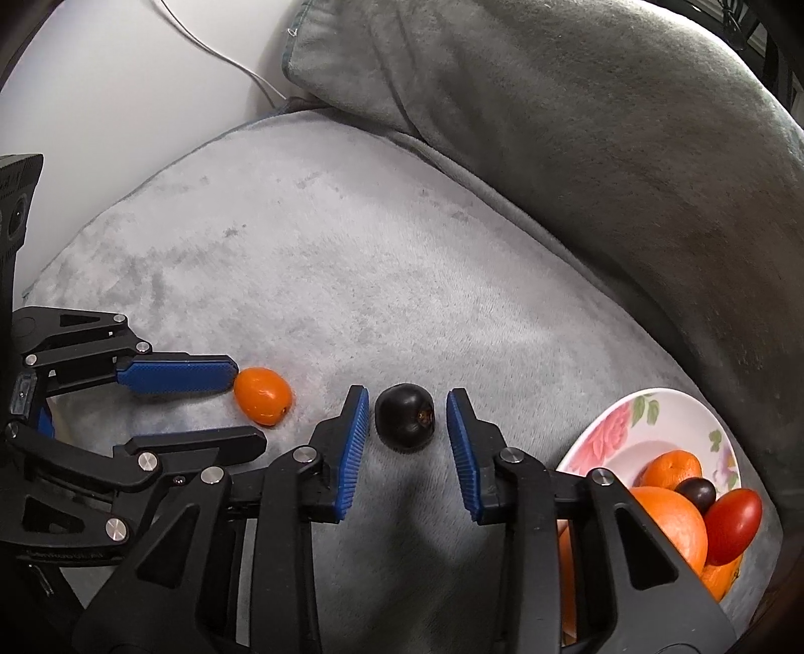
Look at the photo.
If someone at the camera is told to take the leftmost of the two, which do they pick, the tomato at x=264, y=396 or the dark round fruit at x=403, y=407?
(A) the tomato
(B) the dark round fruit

A

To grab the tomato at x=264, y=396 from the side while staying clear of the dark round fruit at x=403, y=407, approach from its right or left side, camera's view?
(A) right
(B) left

B

